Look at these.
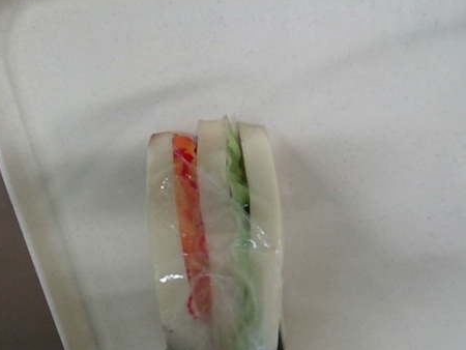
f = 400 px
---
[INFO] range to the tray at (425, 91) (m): 0.160
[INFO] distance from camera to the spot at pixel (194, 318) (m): 0.123
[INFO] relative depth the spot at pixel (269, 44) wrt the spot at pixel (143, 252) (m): -0.030
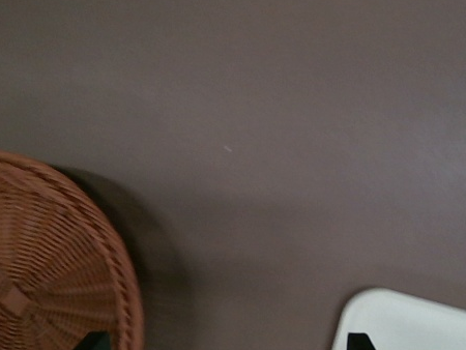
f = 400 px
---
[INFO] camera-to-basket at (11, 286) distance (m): 0.405
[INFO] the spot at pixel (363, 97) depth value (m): 0.344
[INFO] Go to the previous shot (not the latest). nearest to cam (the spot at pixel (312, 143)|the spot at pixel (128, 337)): spot at pixel (312, 143)
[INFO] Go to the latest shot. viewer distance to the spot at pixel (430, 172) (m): 0.331
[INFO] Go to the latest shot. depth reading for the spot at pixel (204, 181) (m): 0.373
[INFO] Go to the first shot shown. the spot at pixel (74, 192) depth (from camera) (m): 0.195
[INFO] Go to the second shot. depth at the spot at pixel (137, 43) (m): 0.387
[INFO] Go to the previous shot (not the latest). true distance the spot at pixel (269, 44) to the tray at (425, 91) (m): 0.066
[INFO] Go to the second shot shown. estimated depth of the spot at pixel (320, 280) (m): 0.351
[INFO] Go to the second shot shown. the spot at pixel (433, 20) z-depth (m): 0.332
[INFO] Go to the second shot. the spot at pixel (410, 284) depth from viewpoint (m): 0.333
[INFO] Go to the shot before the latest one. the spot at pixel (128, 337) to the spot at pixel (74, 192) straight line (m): 0.081
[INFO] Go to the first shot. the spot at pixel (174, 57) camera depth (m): 0.173
